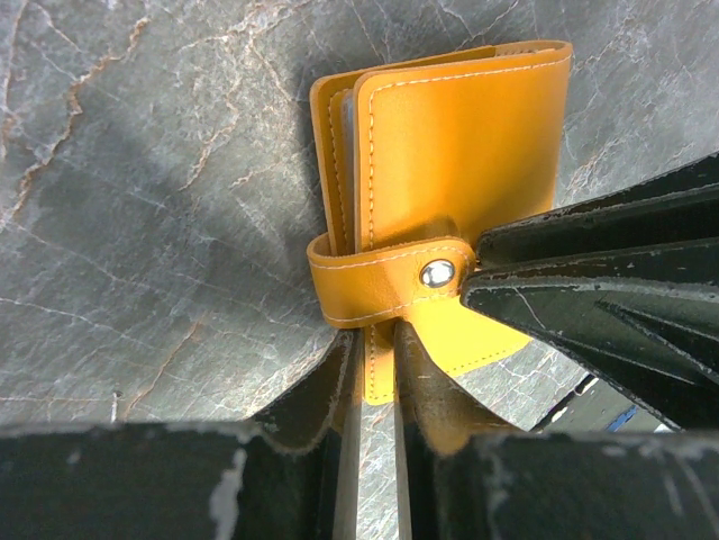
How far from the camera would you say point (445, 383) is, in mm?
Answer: approximately 94 mm
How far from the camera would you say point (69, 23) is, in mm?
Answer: approximately 91 mm
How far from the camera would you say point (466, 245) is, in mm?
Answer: approximately 130 mm
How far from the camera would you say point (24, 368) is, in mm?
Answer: approximately 114 mm
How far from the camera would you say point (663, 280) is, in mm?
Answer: approximately 95 mm
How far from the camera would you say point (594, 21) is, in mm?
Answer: approximately 151 mm
